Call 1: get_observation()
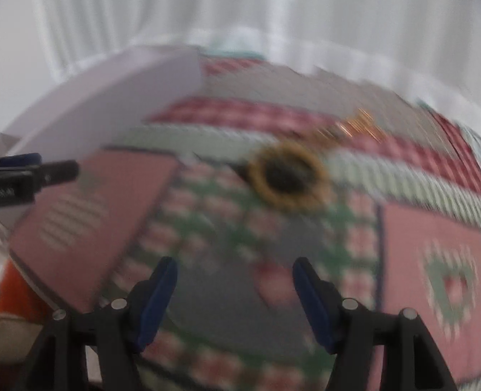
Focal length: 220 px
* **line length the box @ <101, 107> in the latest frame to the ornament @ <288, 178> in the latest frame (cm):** 29.9
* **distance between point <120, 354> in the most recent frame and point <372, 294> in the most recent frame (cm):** 20.1
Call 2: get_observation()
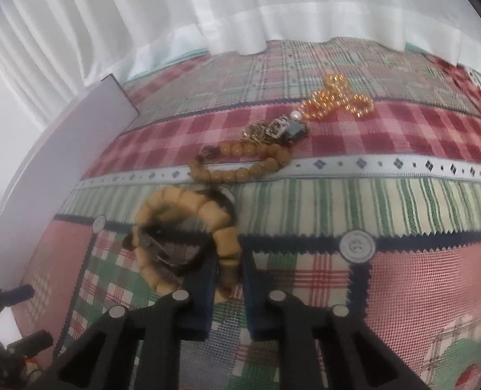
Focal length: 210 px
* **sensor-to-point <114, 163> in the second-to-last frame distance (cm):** 28.7
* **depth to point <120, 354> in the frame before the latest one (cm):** 4.6
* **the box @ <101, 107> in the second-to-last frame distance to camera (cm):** 27.7
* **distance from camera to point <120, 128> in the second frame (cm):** 30.6
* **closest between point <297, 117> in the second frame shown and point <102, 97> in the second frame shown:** point <297, 117> in the second frame shown
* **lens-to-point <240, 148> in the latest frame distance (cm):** 17.8
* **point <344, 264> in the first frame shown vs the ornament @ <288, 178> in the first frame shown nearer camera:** point <344, 264> in the first frame shown
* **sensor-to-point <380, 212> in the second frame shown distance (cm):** 11.4
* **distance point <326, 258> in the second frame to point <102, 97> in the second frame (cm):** 36.9
